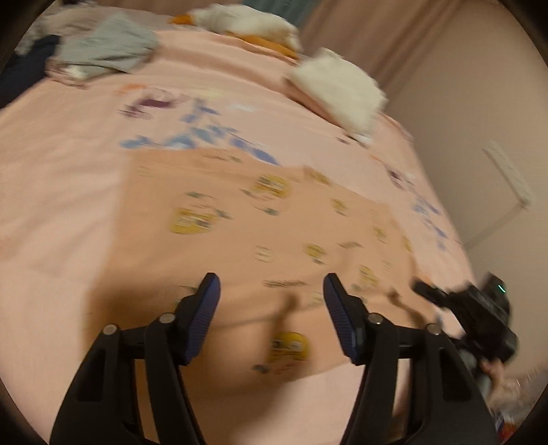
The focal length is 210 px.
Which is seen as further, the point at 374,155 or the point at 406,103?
the point at 406,103

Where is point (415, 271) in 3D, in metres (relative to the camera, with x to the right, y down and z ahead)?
(0.227, 0.077, 0.278)

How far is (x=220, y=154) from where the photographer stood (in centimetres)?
23.5

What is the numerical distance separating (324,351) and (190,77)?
53.1 centimetres

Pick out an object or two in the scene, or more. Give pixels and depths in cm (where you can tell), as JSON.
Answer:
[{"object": "beige wall", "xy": [462, 102]}, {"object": "pink bedsheet", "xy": [69, 178]}, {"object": "folded white cloth", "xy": [338, 92], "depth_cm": 45.7}, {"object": "grey garment", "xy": [106, 51]}]

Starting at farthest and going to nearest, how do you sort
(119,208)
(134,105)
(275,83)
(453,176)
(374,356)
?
(453,176), (275,83), (134,105), (119,208), (374,356)

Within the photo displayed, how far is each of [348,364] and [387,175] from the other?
1.547 ft

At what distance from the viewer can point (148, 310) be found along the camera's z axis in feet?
0.369

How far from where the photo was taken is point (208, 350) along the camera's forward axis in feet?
0.379

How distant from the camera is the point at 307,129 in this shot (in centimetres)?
39.9

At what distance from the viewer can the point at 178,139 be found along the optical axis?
226 millimetres

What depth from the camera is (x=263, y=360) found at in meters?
0.126

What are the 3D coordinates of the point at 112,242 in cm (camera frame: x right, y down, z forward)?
(-12.3, 1.4, 12.5)

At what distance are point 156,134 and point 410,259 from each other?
0.406 metres

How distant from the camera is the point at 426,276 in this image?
0.296m

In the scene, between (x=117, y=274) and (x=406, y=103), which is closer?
(x=117, y=274)

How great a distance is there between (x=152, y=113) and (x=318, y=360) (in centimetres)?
35.3

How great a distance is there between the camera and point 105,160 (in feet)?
0.530
